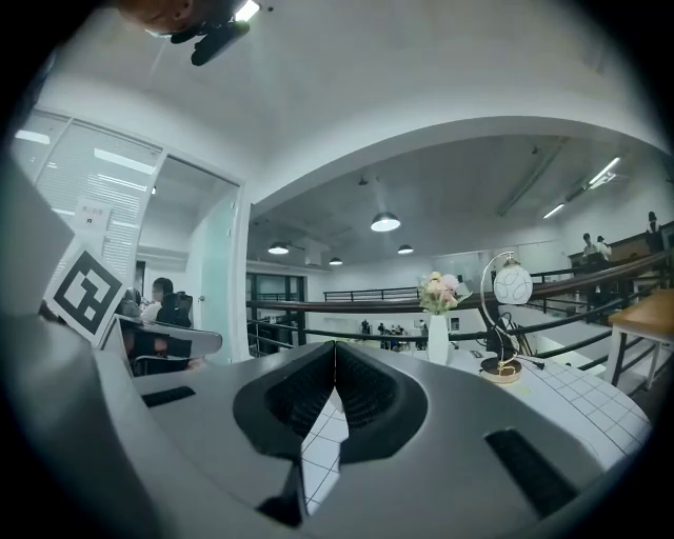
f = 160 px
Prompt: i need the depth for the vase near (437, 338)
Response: approximately 18.7 inches

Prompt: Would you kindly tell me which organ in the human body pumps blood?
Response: The heart

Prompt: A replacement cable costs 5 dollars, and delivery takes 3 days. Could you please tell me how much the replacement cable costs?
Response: 5 dollars

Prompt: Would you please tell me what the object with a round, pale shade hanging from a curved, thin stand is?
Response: It is a small table lamp.

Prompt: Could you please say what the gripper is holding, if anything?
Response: Nothing

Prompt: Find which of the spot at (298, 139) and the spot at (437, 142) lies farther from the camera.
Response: the spot at (298, 139)

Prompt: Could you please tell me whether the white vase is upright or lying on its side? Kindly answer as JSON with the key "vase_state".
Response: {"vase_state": "upright"}

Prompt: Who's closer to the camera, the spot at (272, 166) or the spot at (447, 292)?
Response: the spot at (447, 292)

